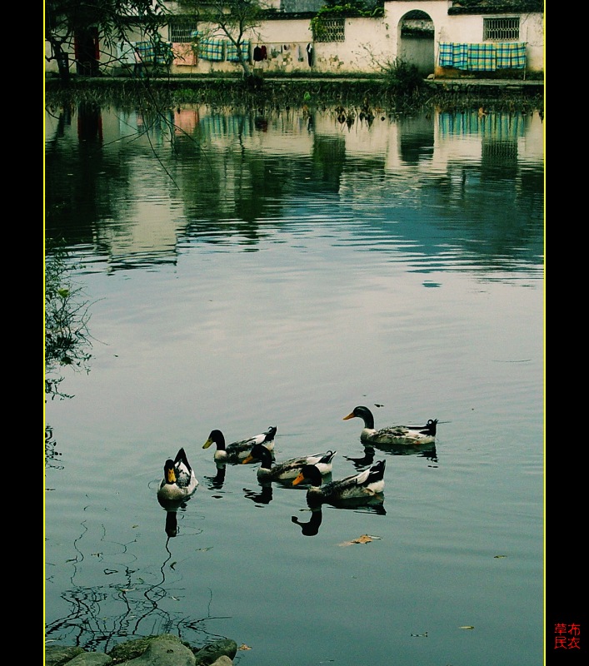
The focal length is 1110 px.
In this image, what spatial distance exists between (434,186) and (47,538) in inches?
595

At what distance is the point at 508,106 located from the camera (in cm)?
3441

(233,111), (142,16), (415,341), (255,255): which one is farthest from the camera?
(233,111)

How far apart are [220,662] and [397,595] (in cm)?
129

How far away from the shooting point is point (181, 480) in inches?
306

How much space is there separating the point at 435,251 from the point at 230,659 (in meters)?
10.6

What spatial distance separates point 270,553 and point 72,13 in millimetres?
3964

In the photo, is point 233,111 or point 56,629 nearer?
point 56,629

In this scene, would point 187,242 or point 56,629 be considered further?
point 187,242

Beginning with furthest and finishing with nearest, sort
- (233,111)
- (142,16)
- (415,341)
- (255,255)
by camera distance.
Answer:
(233,111)
(255,255)
(415,341)
(142,16)

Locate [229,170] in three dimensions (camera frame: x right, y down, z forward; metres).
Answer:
(-1.39, -3.49, 23.83)

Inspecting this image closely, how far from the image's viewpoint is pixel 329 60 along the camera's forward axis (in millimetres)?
42125

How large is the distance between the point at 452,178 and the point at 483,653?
1718cm

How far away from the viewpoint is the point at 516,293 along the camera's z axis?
13016 millimetres

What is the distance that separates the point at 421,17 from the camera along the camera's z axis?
41.8 m

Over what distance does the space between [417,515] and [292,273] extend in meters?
7.23

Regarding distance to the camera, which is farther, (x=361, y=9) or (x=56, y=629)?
(x=361, y=9)

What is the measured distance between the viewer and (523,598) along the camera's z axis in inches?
235

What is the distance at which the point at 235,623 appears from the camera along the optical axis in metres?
5.87

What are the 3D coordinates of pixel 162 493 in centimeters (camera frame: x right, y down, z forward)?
(-91, 110, 764)

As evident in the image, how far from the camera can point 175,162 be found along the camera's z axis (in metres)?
24.7

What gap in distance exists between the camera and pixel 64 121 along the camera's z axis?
1373 inches

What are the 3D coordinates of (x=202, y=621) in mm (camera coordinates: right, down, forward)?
(-493, 1539, 5922)
